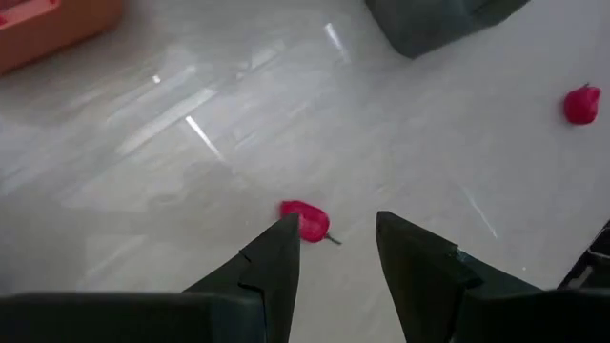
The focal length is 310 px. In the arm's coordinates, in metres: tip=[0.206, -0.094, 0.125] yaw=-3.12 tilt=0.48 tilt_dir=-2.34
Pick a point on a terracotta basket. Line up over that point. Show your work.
Terracotta basket: pixel (45, 25)
Where the gripper would land: (260, 197)
Offset right in the image ~ -0.119 m
Offset up in the image ~ 0.097 m
Image right, in the arm's axes = (cos(yaw), sin(yaw)) = (cos(-3.12), sin(-3.12)) = (-1.000, -0.022)
Image up, in the arm's axes = (-sin(yaw), cos(yaw)) = (0.022, -1.000)
Move = offset right * image right + offset up * image up = -0.119 * (-1.000, -0.022) + 0.097 * (0.022, -1.000) = (0.121, -0.094) m
New position = tip + move = (0.206, -0.094) + (0.121, -0.094) = (0.327, -0.188) m
Distance to move = sqrt(0.121**2 + (-0.094)**2) = 0.153 m
Already lined up (within 0.02 m)? 0.153 >= 0.02, so no
